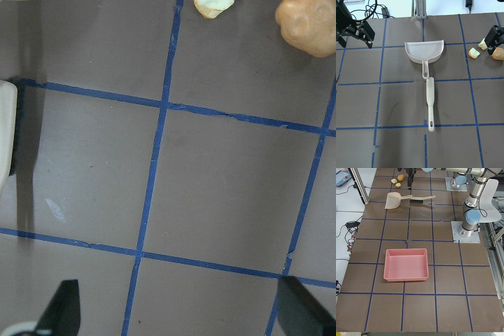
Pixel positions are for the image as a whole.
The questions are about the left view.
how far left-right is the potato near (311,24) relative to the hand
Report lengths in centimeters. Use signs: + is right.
18.5
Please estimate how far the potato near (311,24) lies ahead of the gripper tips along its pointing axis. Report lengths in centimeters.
26.6
